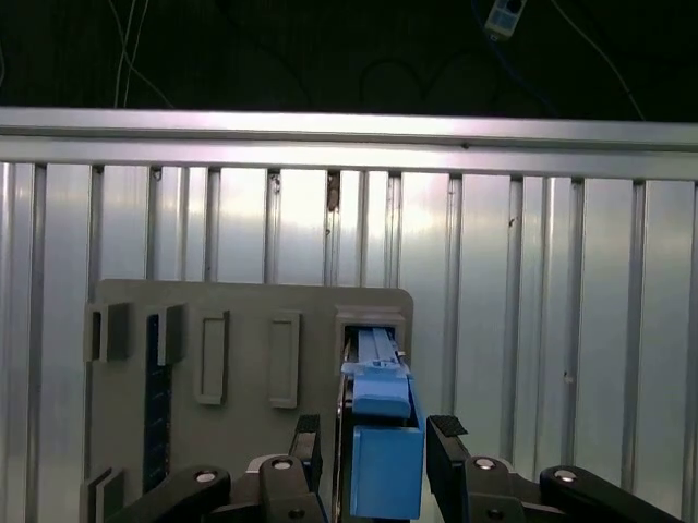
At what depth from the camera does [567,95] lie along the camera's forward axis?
3.610 ft

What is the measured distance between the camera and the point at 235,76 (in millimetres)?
1132

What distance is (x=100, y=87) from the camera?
1.148 metres

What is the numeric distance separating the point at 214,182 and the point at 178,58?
1.048 metres

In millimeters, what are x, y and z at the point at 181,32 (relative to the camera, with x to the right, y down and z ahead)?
(-441, -629, 1139)

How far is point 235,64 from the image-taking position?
3.714 feet

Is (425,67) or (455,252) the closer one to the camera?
(455,252)

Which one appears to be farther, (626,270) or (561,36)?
(561,36)

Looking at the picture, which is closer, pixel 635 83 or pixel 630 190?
pixel 630 190

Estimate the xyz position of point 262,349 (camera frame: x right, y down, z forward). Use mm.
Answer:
(-54, 52, 277)

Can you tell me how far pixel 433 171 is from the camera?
285 millimetres

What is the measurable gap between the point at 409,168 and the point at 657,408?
227 millimetres

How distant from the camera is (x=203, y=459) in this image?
280 mm

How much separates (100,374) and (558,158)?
33.3 centimetres

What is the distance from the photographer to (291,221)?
286 millimetres

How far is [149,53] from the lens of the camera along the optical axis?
114.3cm

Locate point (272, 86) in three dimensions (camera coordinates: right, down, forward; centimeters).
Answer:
(-19.7, -47.5, 112.8)

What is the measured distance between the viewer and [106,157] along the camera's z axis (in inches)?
11.36

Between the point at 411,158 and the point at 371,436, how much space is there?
0.203 meters

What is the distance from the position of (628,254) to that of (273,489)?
280 mm

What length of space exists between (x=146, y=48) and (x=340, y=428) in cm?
130.9
